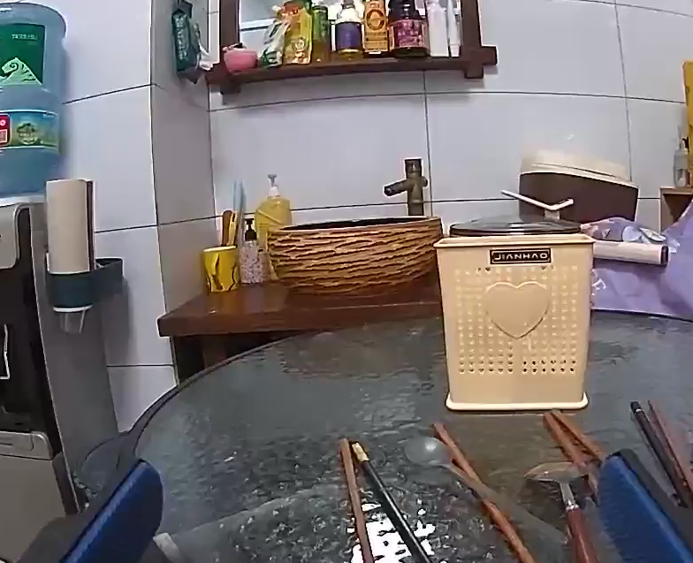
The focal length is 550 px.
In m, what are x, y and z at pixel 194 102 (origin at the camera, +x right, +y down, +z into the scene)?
(-0.397, -0.464, 1.311)

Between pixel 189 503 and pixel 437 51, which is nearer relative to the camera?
pixel 189 503

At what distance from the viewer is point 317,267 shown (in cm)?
106.6

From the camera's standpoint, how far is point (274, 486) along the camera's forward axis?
0.379 meters

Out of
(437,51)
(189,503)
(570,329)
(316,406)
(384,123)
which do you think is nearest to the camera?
(189,503)

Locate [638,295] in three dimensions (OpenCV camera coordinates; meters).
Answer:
(0.559, 0.023, 0.932)

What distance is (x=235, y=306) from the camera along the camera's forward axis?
1.115 m

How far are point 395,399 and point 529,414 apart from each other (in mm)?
140

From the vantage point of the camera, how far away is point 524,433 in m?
0.428

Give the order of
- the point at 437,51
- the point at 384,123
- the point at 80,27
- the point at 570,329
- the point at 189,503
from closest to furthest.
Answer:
1. the point at 189,503
2. the point at 570,329
3. the point at 80,27
4. the point at 437,51
5. the point at 384,123

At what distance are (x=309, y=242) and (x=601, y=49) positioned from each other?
105.1 centimetres

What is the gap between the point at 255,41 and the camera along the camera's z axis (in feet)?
4.654

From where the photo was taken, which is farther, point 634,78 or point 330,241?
point 634,78

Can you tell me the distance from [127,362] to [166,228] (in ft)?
1.017

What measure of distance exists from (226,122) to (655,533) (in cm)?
150.8

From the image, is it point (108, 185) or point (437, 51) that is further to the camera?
point (437, 51)

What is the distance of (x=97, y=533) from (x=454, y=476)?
32.1cm

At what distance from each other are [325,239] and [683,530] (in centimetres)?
98.3

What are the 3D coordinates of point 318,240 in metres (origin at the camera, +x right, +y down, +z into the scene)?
(-0.054, -0.079, 1.048)

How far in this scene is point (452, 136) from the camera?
1.422m

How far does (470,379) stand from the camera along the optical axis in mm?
484

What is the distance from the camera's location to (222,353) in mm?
1076

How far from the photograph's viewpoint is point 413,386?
57.5cm
